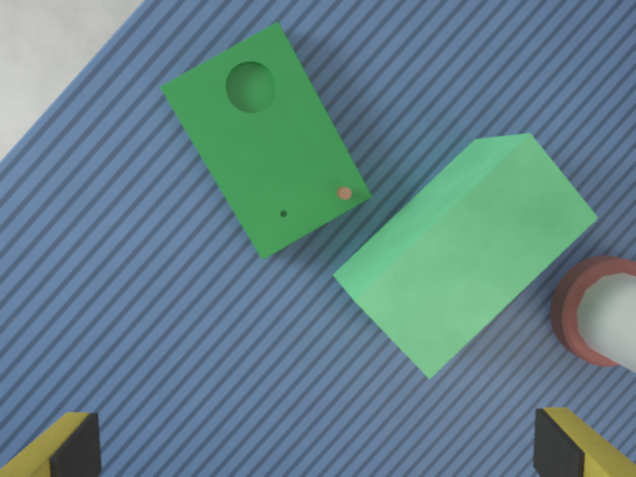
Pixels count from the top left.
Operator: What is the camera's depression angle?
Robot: 79°
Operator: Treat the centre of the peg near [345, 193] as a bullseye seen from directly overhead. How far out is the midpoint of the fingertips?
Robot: 7 cm
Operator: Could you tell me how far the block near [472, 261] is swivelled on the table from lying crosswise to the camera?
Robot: 43°
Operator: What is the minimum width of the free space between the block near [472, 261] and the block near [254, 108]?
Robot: 3 cm
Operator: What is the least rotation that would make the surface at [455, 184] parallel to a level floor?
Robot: 90°
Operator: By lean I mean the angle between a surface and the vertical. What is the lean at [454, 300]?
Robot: 90°
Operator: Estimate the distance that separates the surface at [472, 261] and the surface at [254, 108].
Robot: 18 cm
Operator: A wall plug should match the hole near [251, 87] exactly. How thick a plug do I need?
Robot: 3 cm
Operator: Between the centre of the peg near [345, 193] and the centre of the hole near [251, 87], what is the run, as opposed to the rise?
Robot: 10 cm
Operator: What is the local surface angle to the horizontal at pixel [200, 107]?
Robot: 0°
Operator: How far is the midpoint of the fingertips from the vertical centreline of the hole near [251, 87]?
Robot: 11 cm
